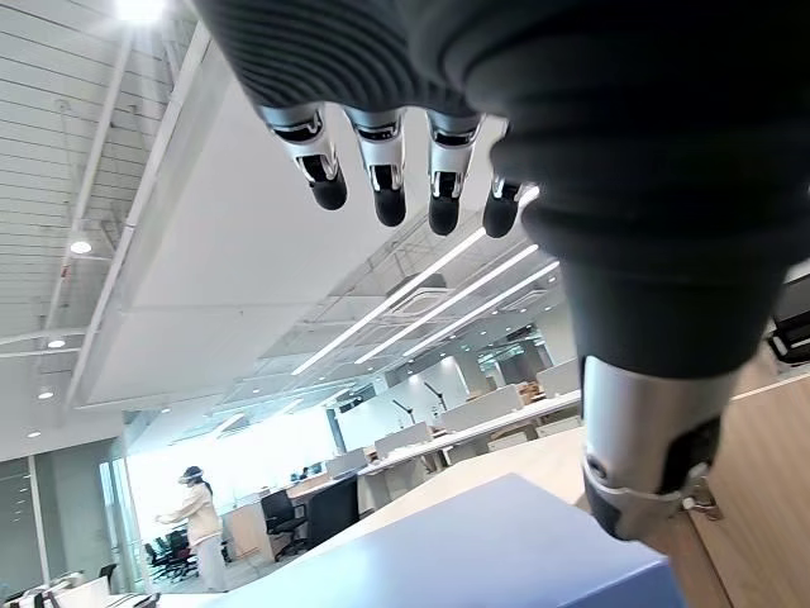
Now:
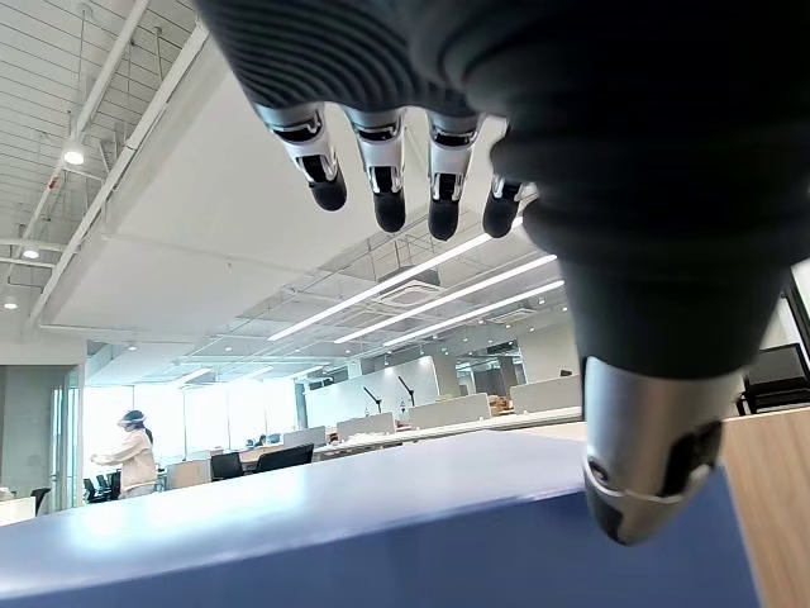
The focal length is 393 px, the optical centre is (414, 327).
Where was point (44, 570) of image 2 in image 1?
out of view
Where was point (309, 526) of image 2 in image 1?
out of view
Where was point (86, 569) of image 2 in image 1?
out of view
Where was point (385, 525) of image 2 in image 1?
out of view
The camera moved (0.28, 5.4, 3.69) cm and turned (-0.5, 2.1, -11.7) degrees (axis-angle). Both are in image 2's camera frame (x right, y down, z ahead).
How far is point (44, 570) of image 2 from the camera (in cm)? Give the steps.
Match in image 1: out of view, so can't triangulate
Depth ≈ 9.4 cm
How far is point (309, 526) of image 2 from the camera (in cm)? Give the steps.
Match in image 1: out of view, so can't triangulate
Depth ≈ 9.9 cm
